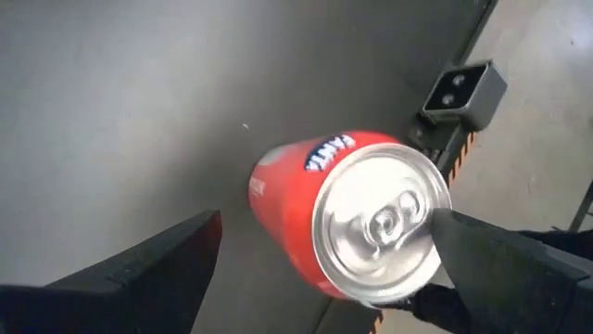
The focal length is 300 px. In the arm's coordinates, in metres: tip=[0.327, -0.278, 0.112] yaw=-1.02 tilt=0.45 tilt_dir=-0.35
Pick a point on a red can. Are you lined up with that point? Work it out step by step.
Red can: pixel (358, 218)
Where the gripper would land: (326, 221)
Gap right in the image ≈ 0.006 m
Gap up in the image ≈ 0.004 m
Image right, in the arm's axes = (cos(yaw), sin(yaw)) = (cos(-1.02), sin(-1.02)) = (0.523, -0.852)
Image up, in the arm's axes = (-sin(yaw), cos(yaw)) = (0.852, 0.523)
Move = gap right · image right + gap up · image up = 0.006 · (0.523, -0.852) + 0.004 · (0.852, 0.523) = (0.007, -0.003) m
Target = tip + move = (0.327, -0.278) + (0.007, -0.003) = (0.334, -0.281) m
Distance to move = √(0.007² + (-0.003)²) = 0.008 m
Lined up (within 0.02 m)? 0.008 < 0.02, so yes
